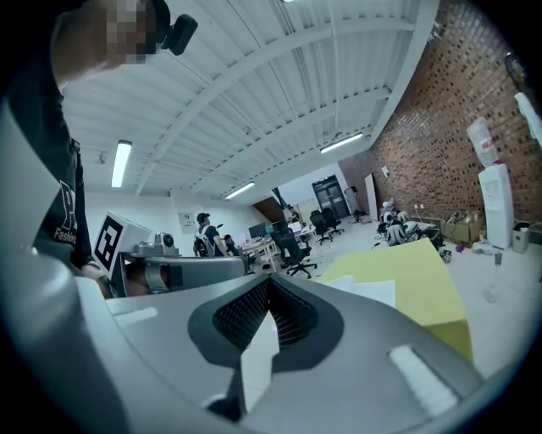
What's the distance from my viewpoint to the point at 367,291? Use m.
0.38

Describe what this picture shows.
A fisheye view past a grey gripper shows a large room with office chairs, desks, people and a brick wall under a white beamed ceiling.

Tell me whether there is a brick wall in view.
Yes, there is a brick wall on the right side.

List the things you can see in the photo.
A grey gripper, a yellow surface, black office chairs, desks, people, a white water dispenser with a bottle, ceiling lights, a brick wall and a black-and-white square marker.

